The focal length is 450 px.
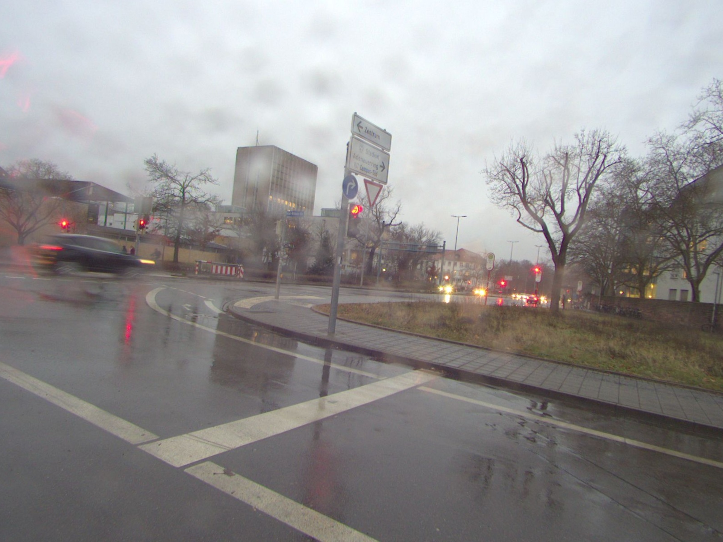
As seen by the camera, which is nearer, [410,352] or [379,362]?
[379,362]

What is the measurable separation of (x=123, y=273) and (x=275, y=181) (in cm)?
1206

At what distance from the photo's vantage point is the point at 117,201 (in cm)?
7746

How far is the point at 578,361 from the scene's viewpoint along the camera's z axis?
10310 millimetres

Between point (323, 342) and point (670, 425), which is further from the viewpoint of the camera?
point (323, 342)

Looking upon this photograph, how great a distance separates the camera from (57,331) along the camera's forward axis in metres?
7.51

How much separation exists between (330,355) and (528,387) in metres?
3.64

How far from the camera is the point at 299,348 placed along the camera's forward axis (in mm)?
9231

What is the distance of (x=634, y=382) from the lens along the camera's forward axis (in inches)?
354

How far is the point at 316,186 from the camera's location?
1113 cm

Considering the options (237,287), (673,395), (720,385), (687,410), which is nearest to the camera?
(687,410)

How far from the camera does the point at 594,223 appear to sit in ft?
177

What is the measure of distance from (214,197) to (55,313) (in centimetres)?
4585

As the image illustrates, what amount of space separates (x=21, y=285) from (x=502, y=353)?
45.3 feet

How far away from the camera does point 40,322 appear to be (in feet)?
26.2

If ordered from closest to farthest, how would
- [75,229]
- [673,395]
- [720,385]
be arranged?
[673,395] < [720,385] < [75,229]

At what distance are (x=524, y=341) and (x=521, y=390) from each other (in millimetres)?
4545

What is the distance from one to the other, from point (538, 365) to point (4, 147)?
13.4 meters

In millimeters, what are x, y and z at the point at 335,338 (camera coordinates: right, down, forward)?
(-612, 1534, 10397)

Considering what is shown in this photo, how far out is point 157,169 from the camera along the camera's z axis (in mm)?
51000

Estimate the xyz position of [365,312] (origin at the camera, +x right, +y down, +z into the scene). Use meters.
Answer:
(0.14, 1.38, 15.34)

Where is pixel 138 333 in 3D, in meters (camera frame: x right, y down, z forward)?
(-4.24, 1.15, 8.34)

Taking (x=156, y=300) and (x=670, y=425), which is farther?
(x=156, y=300)
